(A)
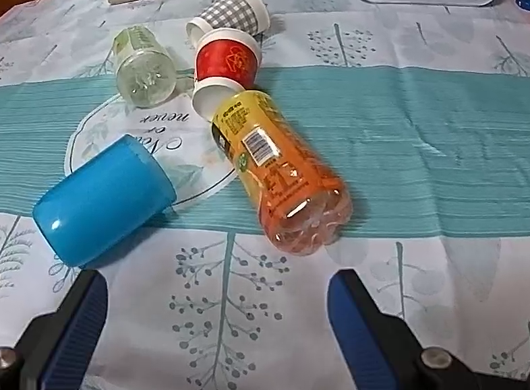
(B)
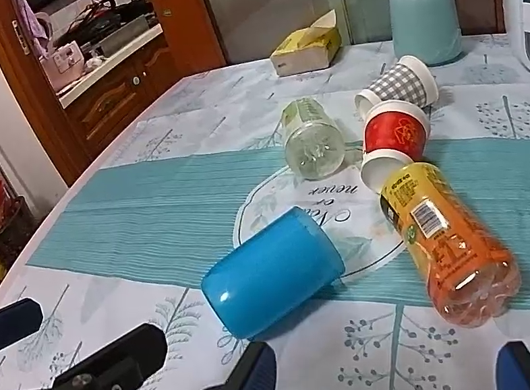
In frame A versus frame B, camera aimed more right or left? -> right
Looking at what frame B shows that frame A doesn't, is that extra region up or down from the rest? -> up
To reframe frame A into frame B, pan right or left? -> left
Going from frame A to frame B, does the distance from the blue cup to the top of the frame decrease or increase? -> increase
